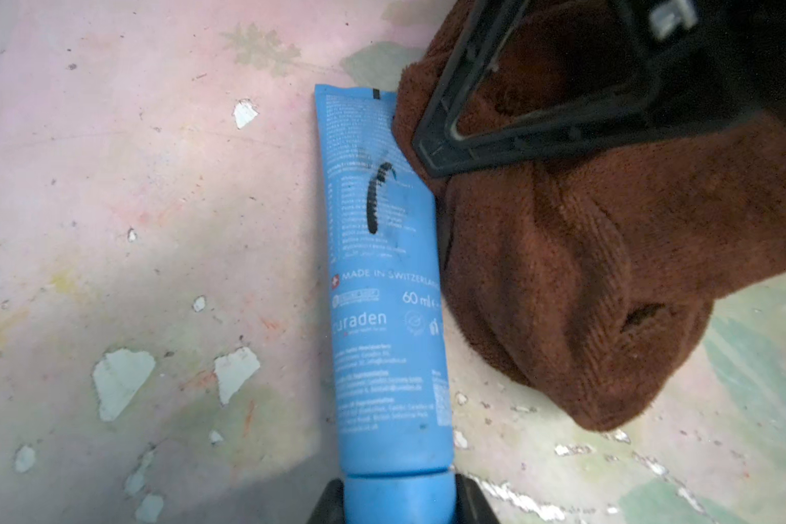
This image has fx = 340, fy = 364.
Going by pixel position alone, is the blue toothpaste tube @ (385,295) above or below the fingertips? Above.
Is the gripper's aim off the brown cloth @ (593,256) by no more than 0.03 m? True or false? False.
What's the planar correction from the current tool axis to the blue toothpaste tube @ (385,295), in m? Left by 0.004 m, up by 0.043 m.
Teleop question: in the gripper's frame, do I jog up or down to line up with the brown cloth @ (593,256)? Up.
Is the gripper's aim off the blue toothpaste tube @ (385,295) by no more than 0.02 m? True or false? False.
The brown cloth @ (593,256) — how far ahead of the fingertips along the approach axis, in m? 0.020 m.
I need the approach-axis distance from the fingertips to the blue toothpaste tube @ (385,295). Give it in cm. 2.2 cm.
